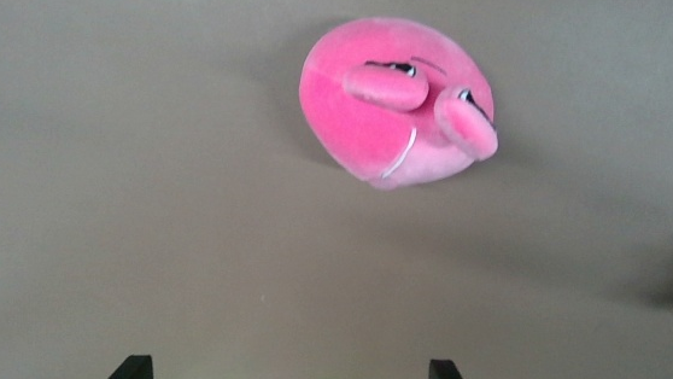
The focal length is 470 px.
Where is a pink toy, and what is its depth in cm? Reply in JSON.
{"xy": [398, 104], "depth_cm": 32.8}
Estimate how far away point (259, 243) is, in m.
0.572
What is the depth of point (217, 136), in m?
0.535
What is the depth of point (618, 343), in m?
0.578
